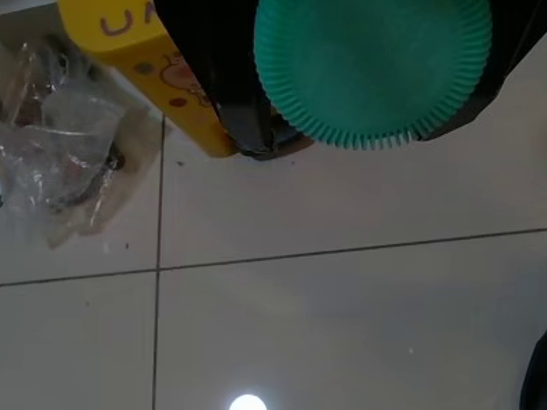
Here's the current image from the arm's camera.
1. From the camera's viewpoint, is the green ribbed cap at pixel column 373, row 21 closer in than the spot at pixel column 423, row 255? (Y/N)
Y
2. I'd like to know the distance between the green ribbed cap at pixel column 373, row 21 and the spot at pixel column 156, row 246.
602 mm
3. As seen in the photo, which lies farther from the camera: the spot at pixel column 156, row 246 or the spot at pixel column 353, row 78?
The spot at pixel column 156, row 246
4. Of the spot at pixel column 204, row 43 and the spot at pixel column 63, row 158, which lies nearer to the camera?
The spot at pixel column 204, row 43
